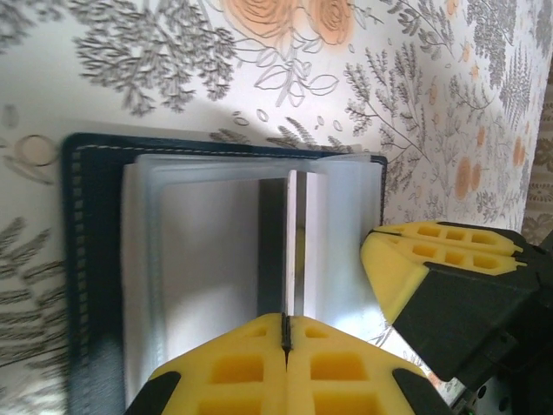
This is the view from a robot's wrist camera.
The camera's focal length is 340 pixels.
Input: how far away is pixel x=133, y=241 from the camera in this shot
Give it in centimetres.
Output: 9.6 centimetres
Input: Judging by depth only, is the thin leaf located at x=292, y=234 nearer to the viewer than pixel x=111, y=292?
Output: No
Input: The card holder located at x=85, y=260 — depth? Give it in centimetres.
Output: 8.8 centimetres
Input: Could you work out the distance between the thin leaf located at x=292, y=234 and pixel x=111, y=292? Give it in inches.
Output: 2.8 inches
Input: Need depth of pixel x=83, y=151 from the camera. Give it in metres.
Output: 0.084 metres
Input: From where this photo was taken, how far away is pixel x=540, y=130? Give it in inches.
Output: 23.0 inches
